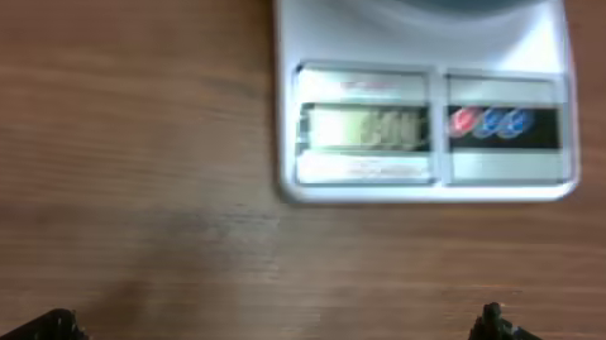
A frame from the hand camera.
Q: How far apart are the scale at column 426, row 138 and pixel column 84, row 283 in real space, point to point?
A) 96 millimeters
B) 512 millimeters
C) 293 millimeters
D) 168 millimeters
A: D
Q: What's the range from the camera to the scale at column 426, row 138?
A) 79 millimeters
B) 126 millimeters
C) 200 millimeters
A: C
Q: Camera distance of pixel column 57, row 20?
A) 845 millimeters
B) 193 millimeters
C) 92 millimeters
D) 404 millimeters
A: B
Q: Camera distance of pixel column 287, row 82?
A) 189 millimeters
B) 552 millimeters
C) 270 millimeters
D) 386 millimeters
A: A
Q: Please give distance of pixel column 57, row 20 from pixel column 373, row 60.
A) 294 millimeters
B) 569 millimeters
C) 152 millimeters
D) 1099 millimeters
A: C
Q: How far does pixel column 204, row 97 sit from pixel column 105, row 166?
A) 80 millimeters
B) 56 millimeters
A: B
